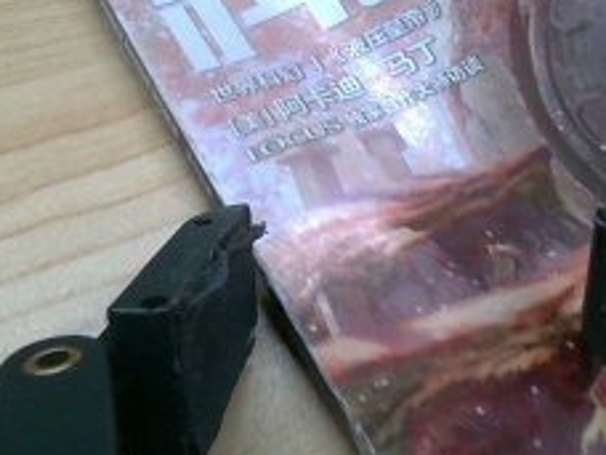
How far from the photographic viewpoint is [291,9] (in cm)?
13.3

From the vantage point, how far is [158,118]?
12.5 centimetres

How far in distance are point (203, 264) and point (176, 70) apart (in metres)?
0.066

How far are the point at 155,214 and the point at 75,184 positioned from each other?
17 mm

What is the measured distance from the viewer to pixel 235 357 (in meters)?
0.081

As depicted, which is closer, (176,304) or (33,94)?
(176,304)

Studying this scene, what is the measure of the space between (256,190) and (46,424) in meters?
0.054

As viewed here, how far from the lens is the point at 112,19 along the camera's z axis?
0.136m

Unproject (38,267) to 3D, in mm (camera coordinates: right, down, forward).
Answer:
(-45, 7, 104)

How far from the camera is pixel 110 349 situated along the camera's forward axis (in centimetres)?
6.6

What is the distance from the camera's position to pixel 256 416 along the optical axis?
9.2 centimetres

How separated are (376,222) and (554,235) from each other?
32 mm

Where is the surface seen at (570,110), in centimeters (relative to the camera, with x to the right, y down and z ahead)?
(5.2, -2.3, 10.7)

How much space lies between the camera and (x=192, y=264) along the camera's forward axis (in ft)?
0.233

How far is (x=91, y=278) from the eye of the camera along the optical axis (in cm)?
10.3

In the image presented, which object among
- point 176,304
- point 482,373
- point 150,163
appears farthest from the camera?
point 150,163

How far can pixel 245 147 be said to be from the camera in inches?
4.12

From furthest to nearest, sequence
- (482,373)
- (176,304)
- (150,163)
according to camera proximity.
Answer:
(150,163), (482,373), (176,304)

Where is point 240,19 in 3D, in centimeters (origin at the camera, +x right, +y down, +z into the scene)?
(-1.4, -4.7, 13.1)

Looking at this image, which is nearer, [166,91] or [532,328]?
[532,328]

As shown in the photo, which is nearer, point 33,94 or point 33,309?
point 33,309

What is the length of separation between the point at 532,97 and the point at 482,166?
0.020 meters

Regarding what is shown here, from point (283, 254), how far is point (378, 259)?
1.6 cm
